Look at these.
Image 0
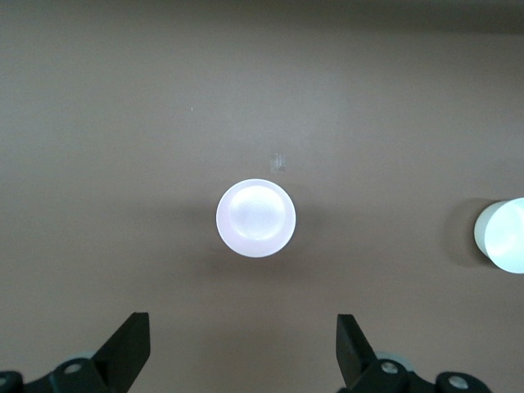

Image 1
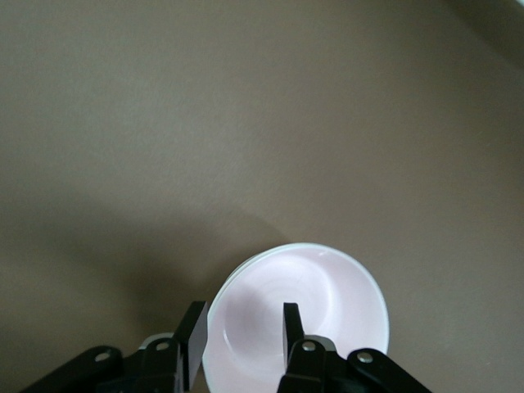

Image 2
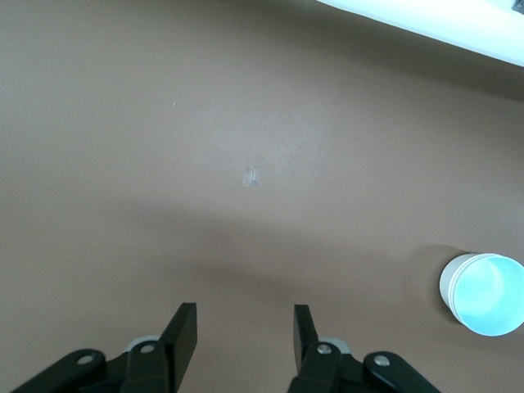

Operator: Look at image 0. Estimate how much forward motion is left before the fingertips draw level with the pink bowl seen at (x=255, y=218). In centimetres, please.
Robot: 36.2 cm
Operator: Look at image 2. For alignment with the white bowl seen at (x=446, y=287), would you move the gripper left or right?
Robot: Right
